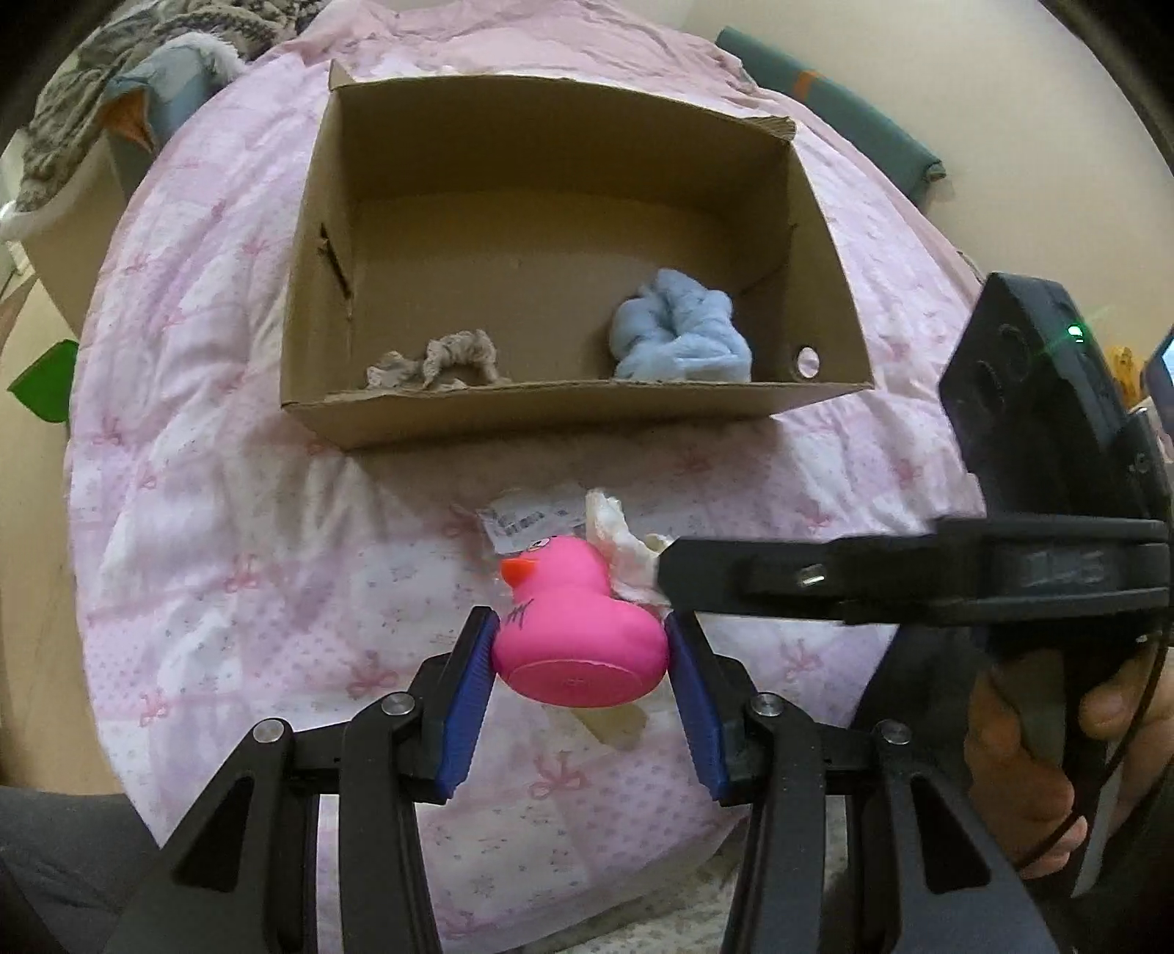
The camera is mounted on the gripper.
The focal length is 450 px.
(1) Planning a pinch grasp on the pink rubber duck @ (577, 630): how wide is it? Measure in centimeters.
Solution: 3.7 centimeters.
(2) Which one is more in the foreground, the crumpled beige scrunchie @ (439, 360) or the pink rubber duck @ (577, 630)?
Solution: The pink rubber duck.
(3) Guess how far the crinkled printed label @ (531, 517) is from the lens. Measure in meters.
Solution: 0.203 meters.
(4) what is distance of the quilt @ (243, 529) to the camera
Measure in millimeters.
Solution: 179 millimeters.
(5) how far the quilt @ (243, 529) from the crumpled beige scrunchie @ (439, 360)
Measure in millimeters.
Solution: 138 millimeters.
